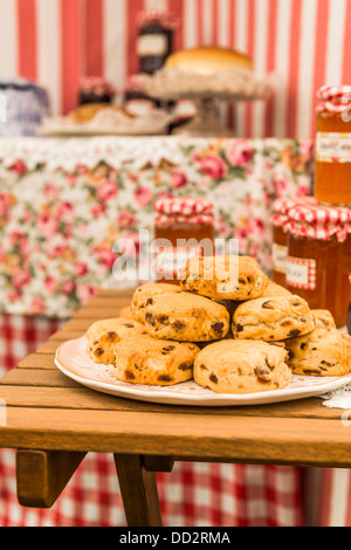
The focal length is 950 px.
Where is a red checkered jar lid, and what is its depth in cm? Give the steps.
Position in the image: (287, 207)
Edges: (270, 220), (312, 197)
Apparent span = sqrt((312 - 270)^2 + (220 - 197)^2) = 48 px
Physical span ≈ 5.0 cm
Distance = focal length * physical span / apparent span = 950 * 5.0 / 48 = 99.0 cm
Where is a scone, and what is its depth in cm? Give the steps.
Position in the image: (242, 368)
Edges: (194, 366), (290, 370)
Apparent span = sqrt((290 - 194)^2 + (370 - 366)^2) = 96 px
Physical span ≈ 7.6 cm
Distance = focal length * physical span / apparent span = 950 * 7.6 / 96 = 75.2 cm
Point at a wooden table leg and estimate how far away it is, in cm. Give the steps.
Position in the image: (138, 492)
Edges: (126, 455), (149, 526)
Apparent span = sqrt((149 - 126)^2 + (526 - 455)^2) = 75 px
Physical span ≈ 7.2 cm
Distance = focal length * physical span / apparent span = 950 * 7.2 / 75 = 91.2 cm
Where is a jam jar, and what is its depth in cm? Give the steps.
Position in the image: (281, 238)
Edges: (277, 283), (283, 197)
Apparent span = sqrt((283 - 277)^2 + (283 - 197)^2) = 86 px
Physical span ≈ 9.2 cm
Distance = focal length * physical span / apparent span = 950 * 9.2 / 86 = 101.6 cm
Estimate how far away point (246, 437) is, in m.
0.72
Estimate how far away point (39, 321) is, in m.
1.38
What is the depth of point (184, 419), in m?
0.74
